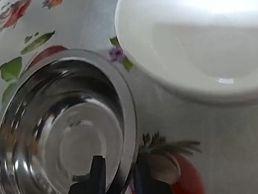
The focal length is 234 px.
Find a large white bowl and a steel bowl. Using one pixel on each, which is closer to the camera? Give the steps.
Large white bowl: at (221, 14), depth ≈ 13.7 cm
Steel bowl: at (59, 131), depth ≈ 17.8 cm
Compare the depths: 13.7 < 17.8
Closer: large white bowl
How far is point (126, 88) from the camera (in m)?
0.13
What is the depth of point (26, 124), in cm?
17.7
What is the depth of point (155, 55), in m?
0.11
